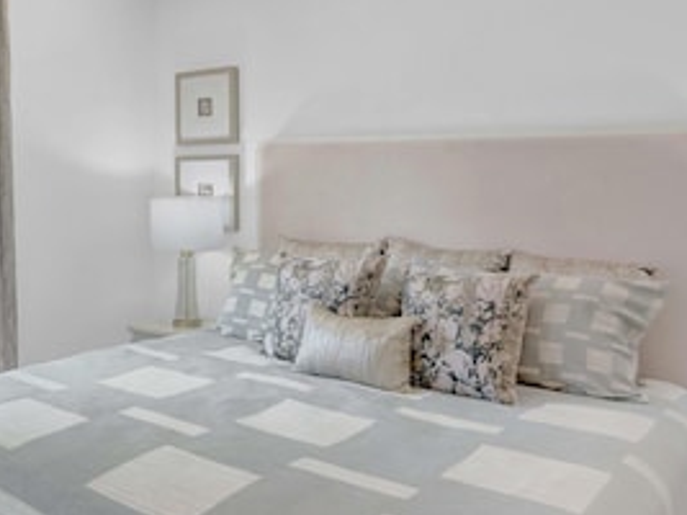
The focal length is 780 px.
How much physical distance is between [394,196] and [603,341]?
1.07m

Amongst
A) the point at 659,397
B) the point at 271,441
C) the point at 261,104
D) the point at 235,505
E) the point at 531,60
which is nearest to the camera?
the point at 235,505

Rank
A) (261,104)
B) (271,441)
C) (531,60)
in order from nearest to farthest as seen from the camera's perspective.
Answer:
(271,441) < (531,60) < (261,104)

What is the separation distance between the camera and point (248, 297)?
316cm

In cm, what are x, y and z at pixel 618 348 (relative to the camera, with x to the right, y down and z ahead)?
(81, 27, 268)

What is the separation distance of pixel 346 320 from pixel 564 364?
2.20 ft

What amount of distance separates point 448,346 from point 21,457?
1346 millimetres

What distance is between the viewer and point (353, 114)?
3.58 metres

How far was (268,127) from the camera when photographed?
3.80 metres

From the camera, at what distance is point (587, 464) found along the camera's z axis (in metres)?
2.00

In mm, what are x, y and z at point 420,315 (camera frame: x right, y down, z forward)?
(228, 179, 2661)

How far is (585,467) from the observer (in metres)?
1.98

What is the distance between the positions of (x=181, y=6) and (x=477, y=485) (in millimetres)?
3067

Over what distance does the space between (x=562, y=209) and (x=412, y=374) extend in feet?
3.06

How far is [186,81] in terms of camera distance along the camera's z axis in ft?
13.2

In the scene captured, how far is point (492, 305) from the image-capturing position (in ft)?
8.53

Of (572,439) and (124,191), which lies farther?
(124,191)

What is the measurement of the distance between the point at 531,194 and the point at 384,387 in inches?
41.8

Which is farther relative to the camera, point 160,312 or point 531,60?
point 160,312

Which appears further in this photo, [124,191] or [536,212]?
[124,191]

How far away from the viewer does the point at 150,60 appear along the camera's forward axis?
4126 millimetres

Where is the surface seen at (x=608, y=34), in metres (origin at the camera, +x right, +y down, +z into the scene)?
(0.94, -0.83, 3.06)

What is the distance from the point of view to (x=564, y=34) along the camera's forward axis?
10.3 feet
